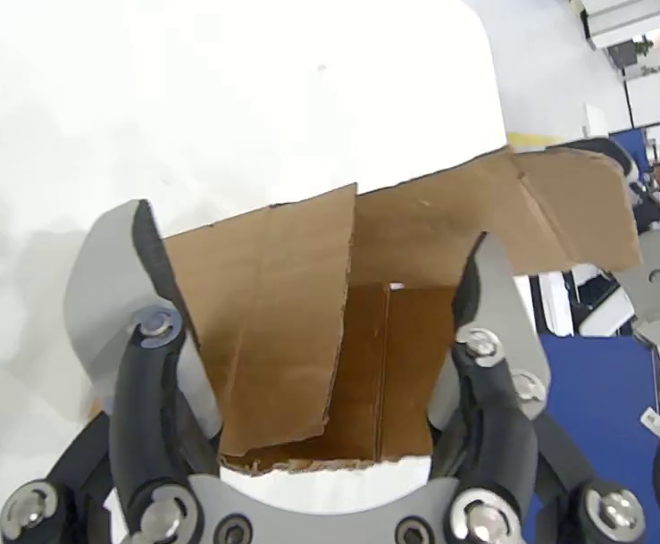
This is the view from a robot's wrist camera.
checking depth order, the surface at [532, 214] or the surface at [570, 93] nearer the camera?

surface at [532, 214]

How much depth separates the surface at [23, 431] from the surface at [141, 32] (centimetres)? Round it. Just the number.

4

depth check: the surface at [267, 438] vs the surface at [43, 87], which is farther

surface at [43, 87]

